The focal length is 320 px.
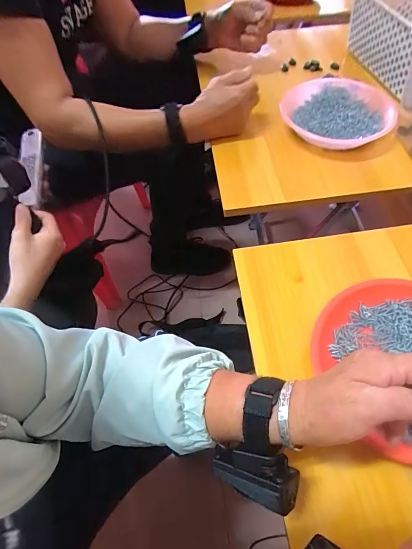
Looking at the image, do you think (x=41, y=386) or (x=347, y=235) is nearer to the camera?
(x=41, y=386)

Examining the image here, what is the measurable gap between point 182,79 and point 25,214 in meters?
0.612

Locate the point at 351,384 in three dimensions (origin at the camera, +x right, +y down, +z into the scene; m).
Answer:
(0.101, 0.076, 0.202)

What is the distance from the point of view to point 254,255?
0.460 metres

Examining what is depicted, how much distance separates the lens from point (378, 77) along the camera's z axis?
2.162 feet

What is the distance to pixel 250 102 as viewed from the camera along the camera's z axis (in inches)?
22.09

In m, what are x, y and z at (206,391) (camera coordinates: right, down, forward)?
(0.002, 0.100, 0.261)

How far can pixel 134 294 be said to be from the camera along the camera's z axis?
1.046 metres

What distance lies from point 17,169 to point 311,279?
1.426ft

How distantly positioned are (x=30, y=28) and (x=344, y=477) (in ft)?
2.154

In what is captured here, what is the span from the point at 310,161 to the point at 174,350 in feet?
1.393

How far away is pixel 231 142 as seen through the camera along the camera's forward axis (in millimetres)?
588

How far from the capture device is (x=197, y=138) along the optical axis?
1.943ft

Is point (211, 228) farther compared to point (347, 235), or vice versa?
point (211, 228)

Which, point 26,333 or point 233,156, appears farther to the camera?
point 233,156

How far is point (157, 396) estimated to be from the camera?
267mm

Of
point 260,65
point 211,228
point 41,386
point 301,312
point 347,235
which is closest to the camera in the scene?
point 41,386

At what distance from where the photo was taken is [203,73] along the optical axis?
0.792 meters

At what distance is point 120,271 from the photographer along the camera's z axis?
1164mm

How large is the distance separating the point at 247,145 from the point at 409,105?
0.999 ft

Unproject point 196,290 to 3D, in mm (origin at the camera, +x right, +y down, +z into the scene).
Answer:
(-23, 58, 1021)

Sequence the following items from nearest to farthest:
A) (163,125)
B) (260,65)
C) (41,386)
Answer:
(41,386), (163,125), (260,65)

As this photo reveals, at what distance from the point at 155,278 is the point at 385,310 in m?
0.805
